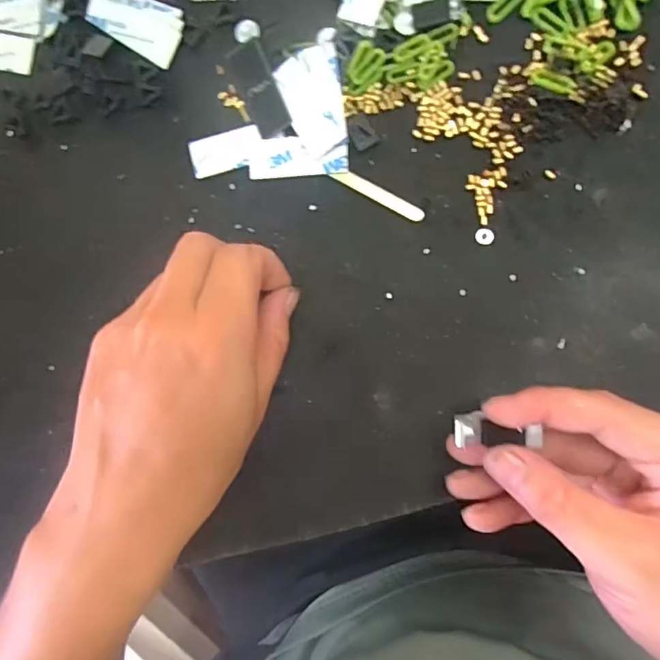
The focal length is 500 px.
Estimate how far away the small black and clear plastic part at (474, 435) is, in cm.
22.5
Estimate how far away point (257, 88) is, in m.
0.256
